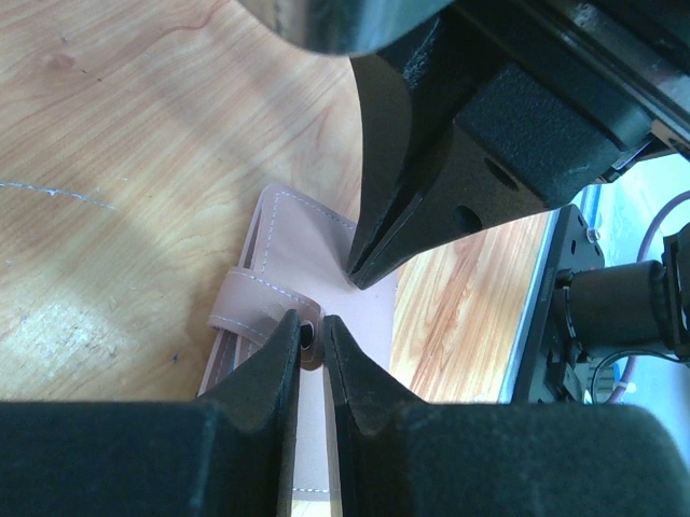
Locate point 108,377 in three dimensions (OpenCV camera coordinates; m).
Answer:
(-0.071, 0.036, 0.134)

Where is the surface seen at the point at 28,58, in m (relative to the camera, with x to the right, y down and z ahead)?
(-0.096, -0.061, 0.135)

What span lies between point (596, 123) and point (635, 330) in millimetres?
284

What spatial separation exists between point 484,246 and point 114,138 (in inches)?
8.90

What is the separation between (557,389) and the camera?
0.313m

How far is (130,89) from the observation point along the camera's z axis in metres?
0.156

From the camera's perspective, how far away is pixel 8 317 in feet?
0.391

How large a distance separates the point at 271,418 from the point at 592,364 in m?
0.335

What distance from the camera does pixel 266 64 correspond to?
7.96 inches

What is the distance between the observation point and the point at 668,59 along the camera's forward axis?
2.66 inches

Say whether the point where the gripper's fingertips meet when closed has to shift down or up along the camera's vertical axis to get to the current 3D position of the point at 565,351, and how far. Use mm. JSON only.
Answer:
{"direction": "down", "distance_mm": 45}

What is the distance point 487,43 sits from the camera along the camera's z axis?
7.6 cm

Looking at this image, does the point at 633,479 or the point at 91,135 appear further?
the point at 91,135

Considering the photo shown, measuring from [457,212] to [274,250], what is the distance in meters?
0.074

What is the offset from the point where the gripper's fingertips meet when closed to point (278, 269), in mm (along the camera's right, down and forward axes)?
(-14, -16, 16)

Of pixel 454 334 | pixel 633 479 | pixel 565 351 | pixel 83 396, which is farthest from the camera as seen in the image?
pixel 565 351

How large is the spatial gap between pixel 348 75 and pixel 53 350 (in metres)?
0.186

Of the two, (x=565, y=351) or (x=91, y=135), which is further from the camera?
(x=565, y=351)

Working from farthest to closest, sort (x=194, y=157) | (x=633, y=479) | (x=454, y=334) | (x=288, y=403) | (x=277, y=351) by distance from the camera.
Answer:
(x=454, y=334), (x=194, y=157), (x=277, y=351), (x=288, y=403), (x=633, y=479)

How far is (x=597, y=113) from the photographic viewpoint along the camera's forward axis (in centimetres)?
6.8

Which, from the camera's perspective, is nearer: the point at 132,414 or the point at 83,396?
the point at 132,414

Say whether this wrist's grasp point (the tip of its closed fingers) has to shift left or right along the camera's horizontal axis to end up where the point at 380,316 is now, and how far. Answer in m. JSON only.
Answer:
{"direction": "right", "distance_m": 0.024}

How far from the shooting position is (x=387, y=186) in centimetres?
12.9

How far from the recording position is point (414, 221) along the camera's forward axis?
12.9 cm

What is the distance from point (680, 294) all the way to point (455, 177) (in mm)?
255

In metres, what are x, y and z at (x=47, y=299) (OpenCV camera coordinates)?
(-0.085, 0.012, 0.127)

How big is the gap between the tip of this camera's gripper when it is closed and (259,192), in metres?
0.065
